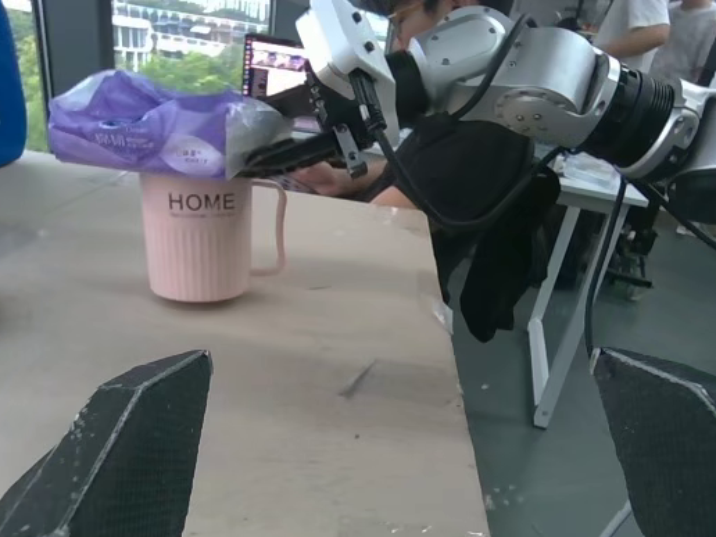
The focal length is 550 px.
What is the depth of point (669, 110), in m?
0.35
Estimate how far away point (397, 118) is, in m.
0.36
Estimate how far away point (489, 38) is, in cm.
34.5
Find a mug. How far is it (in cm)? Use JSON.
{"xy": [197, 221], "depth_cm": 35.9}
